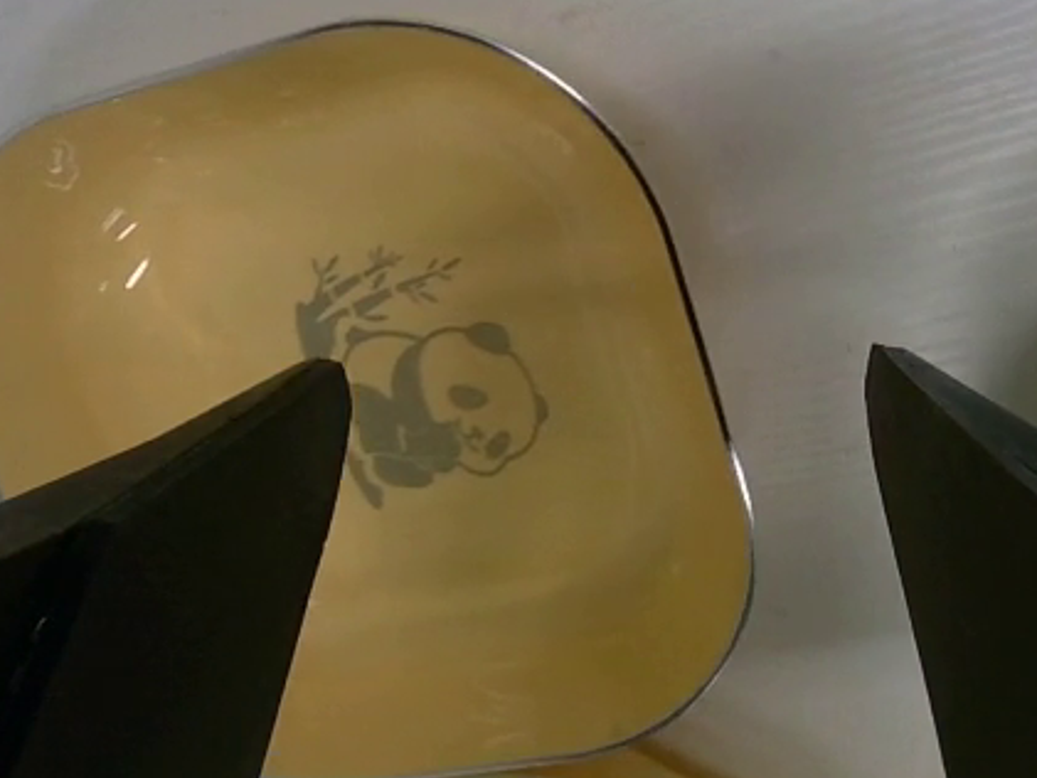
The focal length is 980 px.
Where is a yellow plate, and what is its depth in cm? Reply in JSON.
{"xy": [380, 195], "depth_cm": 19.5}
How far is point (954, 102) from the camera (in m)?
0.178
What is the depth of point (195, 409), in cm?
21.0
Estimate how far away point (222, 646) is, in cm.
10.3
